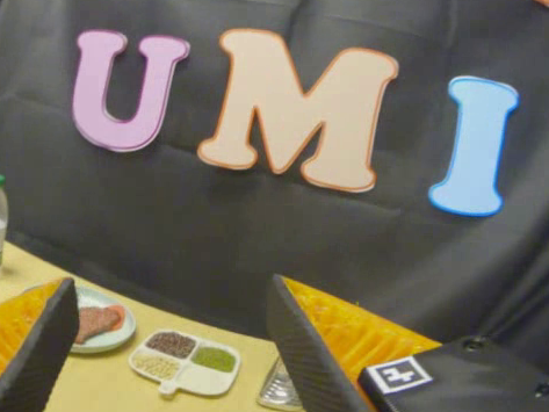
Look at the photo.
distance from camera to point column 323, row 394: 9 cm
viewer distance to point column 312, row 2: 65 cm
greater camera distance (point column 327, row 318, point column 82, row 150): point column 82, row 150
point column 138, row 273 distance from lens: 81 cm
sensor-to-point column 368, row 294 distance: 73 cm
